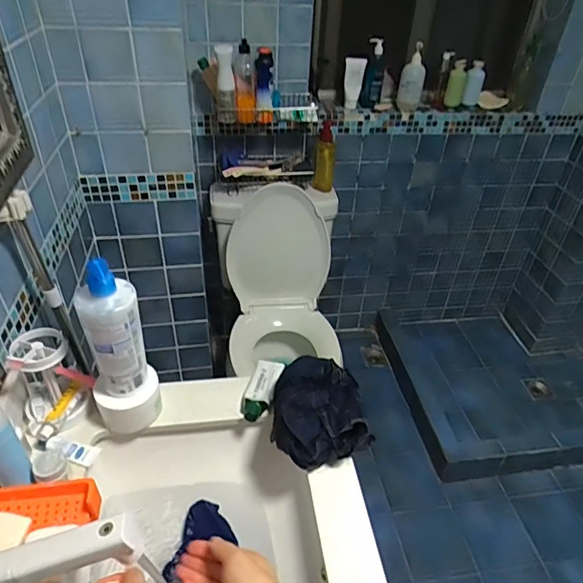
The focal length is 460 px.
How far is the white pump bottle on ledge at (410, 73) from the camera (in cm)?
150.0
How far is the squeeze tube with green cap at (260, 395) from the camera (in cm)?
73.0
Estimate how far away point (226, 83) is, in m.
1.279
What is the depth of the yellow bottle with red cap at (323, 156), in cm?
151.8
